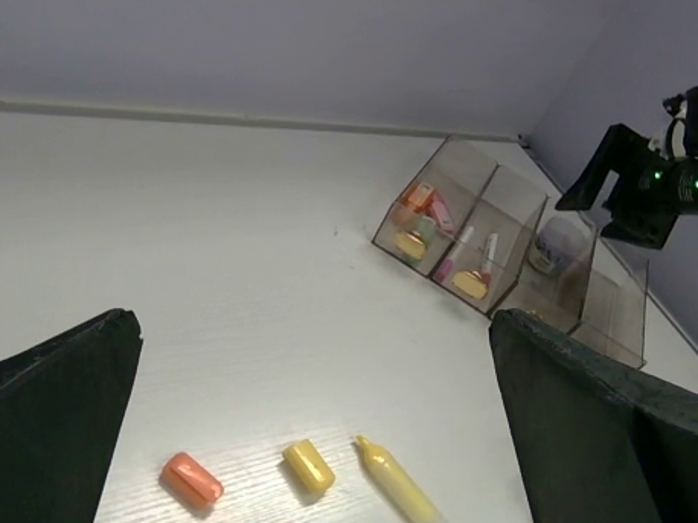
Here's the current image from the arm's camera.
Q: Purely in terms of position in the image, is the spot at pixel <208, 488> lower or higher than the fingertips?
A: Lower
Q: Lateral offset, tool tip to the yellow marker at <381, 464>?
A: Right by 0.043 metres
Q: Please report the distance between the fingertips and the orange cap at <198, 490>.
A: About 0.313 metres
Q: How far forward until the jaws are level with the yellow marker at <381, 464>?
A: About 0.091 metres
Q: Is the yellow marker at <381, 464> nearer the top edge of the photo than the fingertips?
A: No
